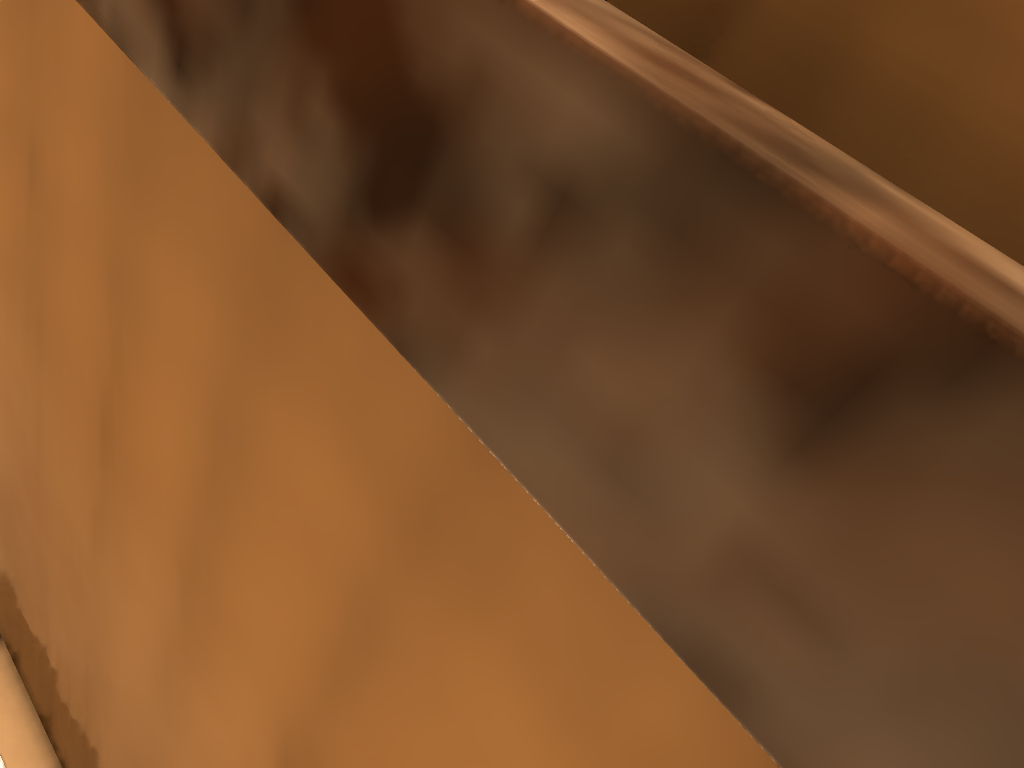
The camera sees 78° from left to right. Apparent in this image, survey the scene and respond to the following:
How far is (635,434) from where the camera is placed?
0.072 m

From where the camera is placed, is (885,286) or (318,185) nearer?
(885,286)

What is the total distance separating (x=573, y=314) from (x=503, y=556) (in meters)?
0.099

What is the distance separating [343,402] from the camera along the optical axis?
0.187 metres

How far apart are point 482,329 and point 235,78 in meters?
0.064

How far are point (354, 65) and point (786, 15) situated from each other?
0.062 m

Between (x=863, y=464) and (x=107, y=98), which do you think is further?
(x=107, y=98)

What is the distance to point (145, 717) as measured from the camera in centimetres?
41.3

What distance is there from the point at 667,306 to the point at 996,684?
0.044 m

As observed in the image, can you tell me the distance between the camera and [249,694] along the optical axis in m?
0.288

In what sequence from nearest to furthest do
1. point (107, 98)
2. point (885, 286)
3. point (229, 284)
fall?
point (885, 286)
point (229, 284)
point (107, 98)

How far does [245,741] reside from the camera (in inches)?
12.01

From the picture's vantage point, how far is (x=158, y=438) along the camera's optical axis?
0.940ft

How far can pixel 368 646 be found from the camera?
0.210m

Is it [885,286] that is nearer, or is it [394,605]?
[885,286]

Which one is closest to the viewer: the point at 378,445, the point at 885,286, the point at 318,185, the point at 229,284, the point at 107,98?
the point at 885,286

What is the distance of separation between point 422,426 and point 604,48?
0.115 meters

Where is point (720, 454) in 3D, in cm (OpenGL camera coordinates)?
(2.2, -0.7, -6.6)

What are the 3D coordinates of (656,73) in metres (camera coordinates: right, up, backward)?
(0.016, 0.034, -0.069)

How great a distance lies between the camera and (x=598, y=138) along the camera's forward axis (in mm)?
66

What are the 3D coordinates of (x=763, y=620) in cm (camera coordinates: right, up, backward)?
(2.6, -2.5, -6.7)

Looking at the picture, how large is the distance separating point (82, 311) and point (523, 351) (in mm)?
315

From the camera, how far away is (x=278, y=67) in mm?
98
